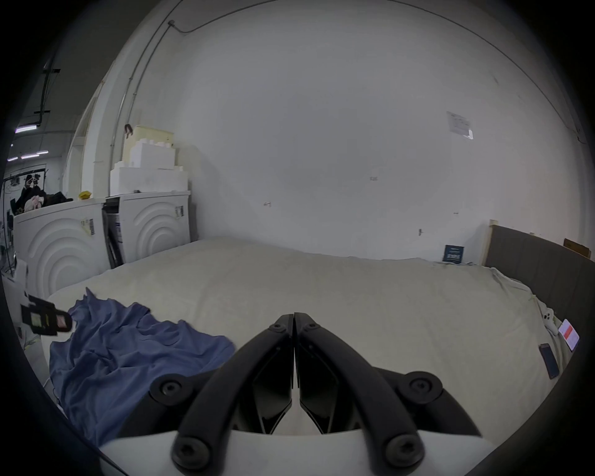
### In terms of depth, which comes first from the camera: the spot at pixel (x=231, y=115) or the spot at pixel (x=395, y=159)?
spot at pixel (x=395, y=159)

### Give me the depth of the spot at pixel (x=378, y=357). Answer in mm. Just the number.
287

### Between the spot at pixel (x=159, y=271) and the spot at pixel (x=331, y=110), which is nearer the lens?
spot at pixel (x=159, y=271)

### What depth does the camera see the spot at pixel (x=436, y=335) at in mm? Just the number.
319

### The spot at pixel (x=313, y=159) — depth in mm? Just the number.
981

